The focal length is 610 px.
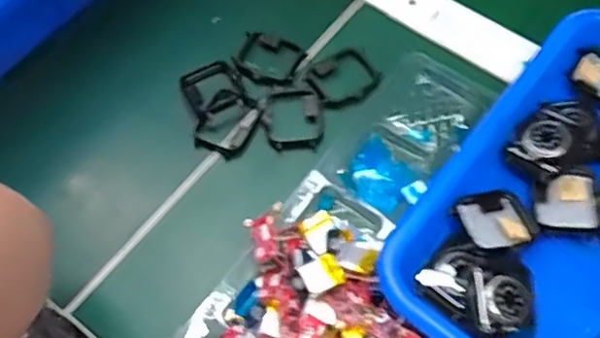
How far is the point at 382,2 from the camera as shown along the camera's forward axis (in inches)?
17.66

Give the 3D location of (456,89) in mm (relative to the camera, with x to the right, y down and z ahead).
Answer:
(106, -53, 411)

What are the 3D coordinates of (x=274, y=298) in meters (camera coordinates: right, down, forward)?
(-0.014, 0.070, 0.328)

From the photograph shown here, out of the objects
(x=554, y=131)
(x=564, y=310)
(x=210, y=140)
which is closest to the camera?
(x=564, y=310)

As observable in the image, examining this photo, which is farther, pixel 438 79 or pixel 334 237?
pixel 438 79

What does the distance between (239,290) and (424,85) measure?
183 mm

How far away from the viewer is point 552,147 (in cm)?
34.9

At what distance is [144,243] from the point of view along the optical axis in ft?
1.229

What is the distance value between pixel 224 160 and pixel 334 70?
3.86 inches

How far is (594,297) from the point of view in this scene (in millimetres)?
325

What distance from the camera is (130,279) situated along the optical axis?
1.212ft

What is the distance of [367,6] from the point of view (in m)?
0.448

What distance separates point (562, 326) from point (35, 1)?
0.381 m

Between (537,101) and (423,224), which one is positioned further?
(537,101)

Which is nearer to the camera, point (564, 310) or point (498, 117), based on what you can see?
point (564, 310)

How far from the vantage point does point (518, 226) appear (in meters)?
0.340

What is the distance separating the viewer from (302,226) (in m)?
0.339

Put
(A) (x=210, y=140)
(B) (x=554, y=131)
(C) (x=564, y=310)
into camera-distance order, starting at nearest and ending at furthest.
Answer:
1. (C) (x=564, y=310)
2. (B) (x=554, y=131)
3. (A) (x=210, y=140)

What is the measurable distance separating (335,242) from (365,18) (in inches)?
7.33

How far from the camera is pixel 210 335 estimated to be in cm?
33.8

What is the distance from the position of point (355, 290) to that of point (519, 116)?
145mm

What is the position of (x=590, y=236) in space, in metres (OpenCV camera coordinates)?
(0.161, 0.037, 0.336)

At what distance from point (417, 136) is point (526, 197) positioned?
0.257 feet
